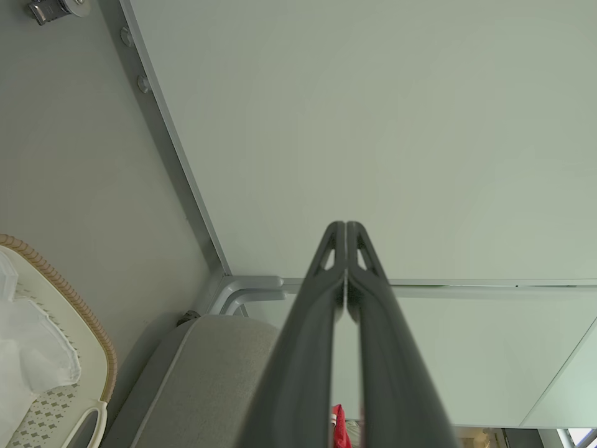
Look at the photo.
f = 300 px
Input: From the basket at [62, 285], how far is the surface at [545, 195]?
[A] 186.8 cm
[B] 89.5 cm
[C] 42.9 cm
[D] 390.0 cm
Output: [B]
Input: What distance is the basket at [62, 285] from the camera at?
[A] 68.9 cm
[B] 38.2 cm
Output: [B]
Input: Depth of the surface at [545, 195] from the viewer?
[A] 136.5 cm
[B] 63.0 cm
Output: [B]
